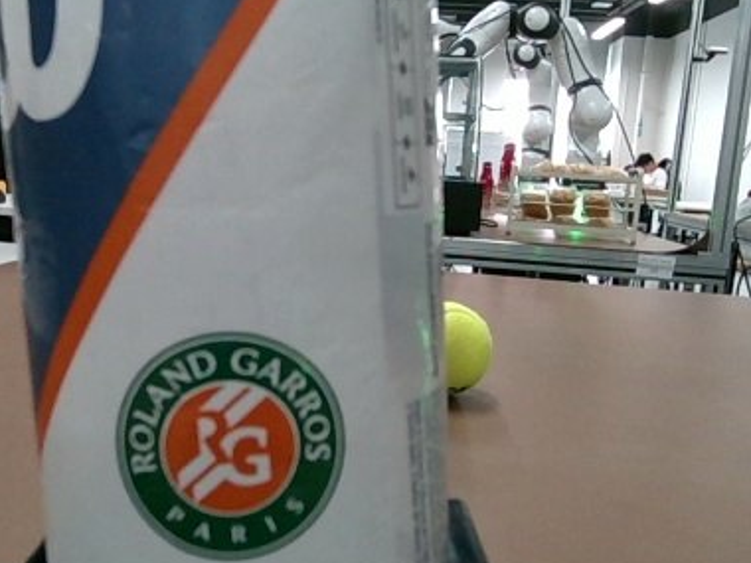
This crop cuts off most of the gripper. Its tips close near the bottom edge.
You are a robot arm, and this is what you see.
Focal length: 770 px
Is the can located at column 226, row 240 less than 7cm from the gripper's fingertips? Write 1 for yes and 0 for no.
0
